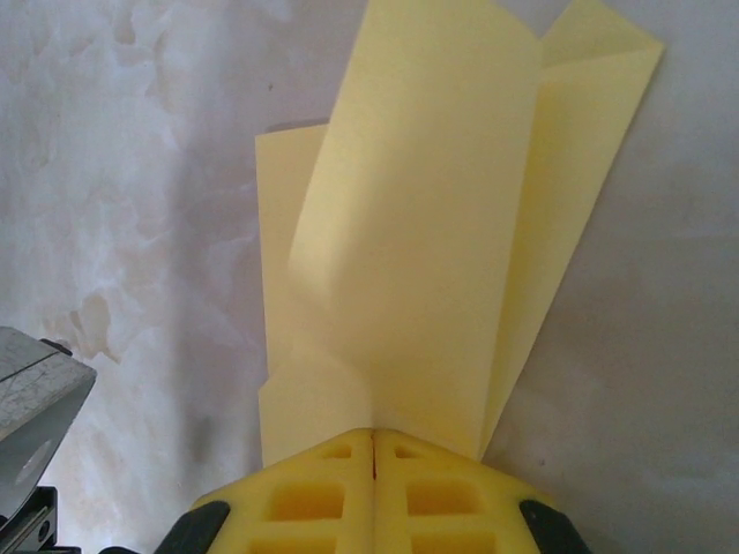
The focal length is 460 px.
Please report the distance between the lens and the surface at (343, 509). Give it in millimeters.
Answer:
63 mm
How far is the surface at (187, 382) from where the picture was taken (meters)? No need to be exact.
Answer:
0.14 m
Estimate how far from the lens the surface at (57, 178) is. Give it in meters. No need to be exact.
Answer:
0.19 m
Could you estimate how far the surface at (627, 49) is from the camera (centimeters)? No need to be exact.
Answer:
6 cm
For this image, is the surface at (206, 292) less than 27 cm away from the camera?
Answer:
yes
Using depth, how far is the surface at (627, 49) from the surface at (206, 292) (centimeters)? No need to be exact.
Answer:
11 cm
